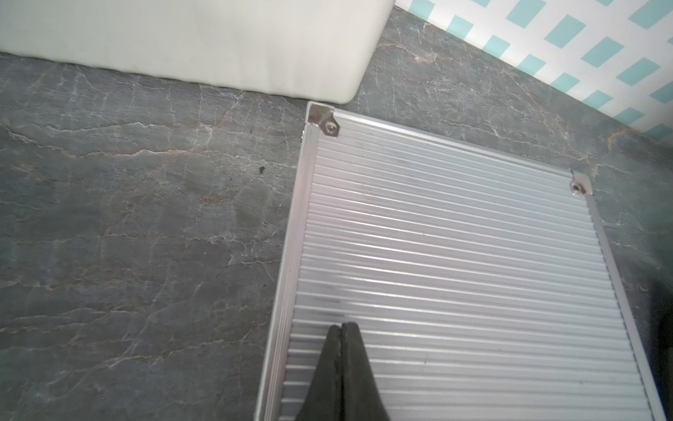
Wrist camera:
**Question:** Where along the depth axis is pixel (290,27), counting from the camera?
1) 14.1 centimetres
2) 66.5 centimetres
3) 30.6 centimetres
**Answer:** 1

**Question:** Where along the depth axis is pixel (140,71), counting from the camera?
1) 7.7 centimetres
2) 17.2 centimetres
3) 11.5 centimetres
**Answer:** 2

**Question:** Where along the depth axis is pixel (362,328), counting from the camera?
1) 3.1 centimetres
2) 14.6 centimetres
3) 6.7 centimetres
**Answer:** 2

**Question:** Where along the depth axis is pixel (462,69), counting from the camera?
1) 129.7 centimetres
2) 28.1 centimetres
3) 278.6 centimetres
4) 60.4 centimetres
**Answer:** 2

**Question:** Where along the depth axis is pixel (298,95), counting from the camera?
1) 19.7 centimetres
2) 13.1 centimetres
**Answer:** 1

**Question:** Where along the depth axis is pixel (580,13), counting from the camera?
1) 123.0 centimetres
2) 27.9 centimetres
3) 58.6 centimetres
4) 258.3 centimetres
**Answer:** 2

